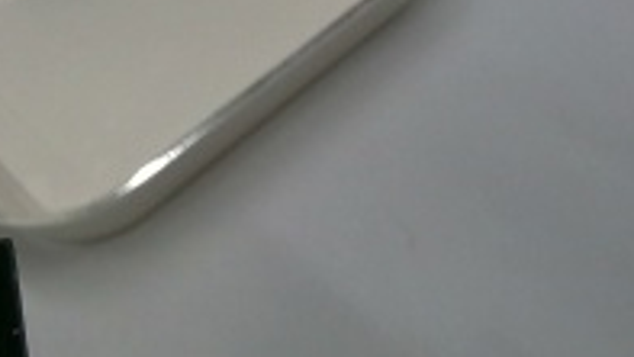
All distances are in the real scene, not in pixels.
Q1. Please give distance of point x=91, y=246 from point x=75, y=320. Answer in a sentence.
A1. Point x=91, y=246 and point x=75, y=320 are 2.0 centimetres apart.

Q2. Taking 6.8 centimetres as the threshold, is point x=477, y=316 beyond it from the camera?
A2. yes

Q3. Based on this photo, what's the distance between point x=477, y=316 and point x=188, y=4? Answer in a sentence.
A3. Measured in 3D, the distance from point x=477, y=316 to point x=188, y=4 is 13.3 centimetres.

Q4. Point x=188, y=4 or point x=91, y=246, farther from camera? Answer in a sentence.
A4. In this photo, of point x=188, y=4 and point x=91, y=246, the more distant one is point x=188, y=4.

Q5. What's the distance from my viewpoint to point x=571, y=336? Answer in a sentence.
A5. The depth of point x=571, y=336 is 13.5 centimetres.

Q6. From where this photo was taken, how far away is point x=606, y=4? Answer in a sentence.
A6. The distance from the camera to point x=606, y=4 is 19.1 centimetres.

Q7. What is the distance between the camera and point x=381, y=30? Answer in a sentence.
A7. Point x=381, y=30 has a depth from the camera of 19.9 centimetres.

